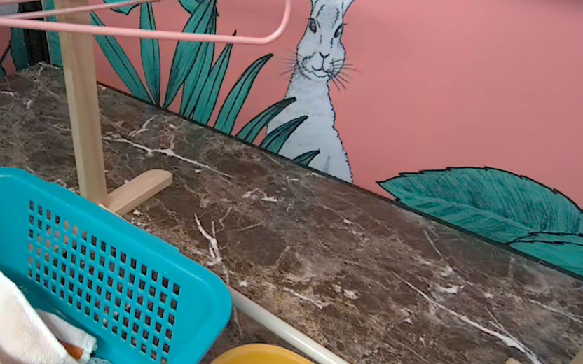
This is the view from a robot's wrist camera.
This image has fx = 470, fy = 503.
please estimate depth for the point at (425,12)
Roughly is fine.
Answer:
57cm
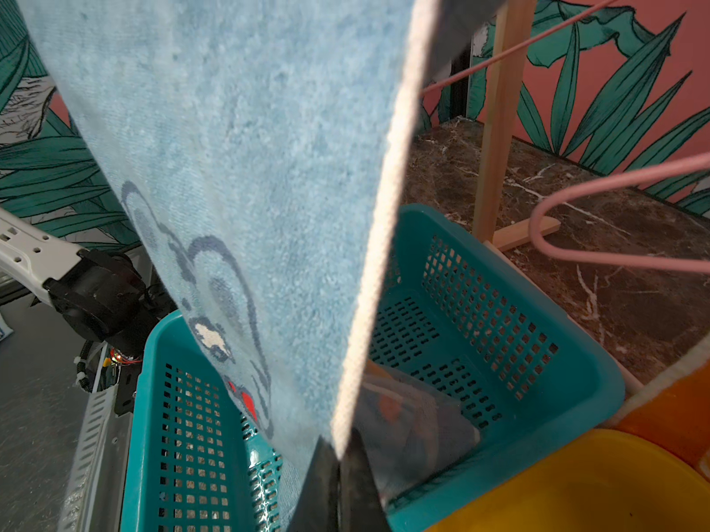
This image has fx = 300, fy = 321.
please estimate depth for the point at (559,261)
Roughly is fine.
Answer:
41cm
